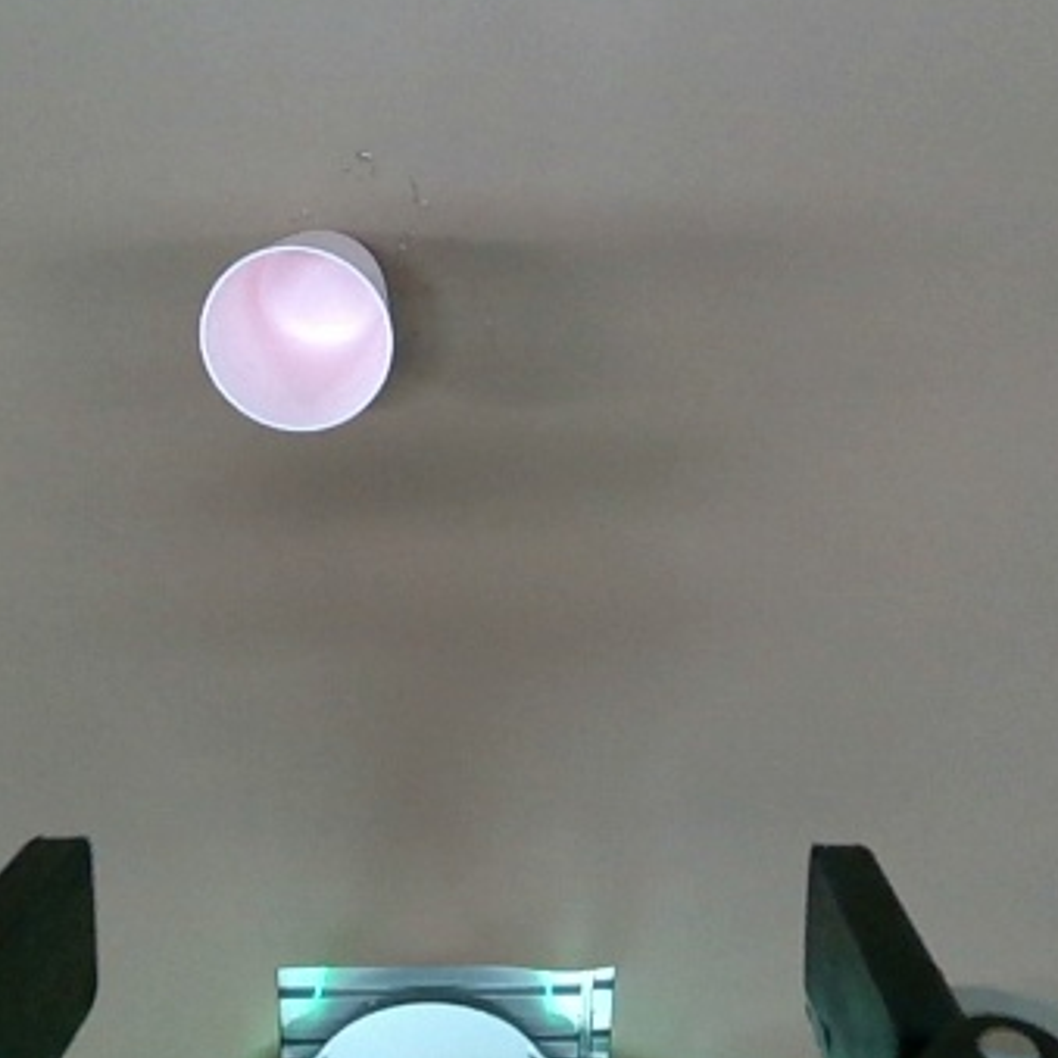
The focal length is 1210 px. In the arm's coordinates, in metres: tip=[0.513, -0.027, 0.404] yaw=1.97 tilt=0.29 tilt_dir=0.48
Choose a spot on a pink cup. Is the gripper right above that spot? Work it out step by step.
Pink cup: at (298, 319)
Where the gripper would land: (484, 213)
Gap right in the picture ≈ -0.085 m
Gap up in the picture ≈ -0.044 m
Picture right, in the arm's axes = (cos(yaw), sin(yaw)) = (cos(1.97), sin(1.97)) = (-0.389, 0.921)
Picture up, in the arm's axes = (-sin(yaw), cos(yaw)) = (-0.921, -0.389)
Move = gap right * picture right + gap up * picture up = -0.085 * (-0.389, 0.921) + (-0.044) * (-0.921, -0.389) = (0.074, -0.061) m
Goal = tip + move = (0.513, -0.027) + (0.074, -0.061) = (0.587, -0.088) m
Length of the move = sqrt(0.074^2 + (-0.061)^2) = 0.096 m
Lined up (within 0.02 m)? 0.096 >= 0.02, so no
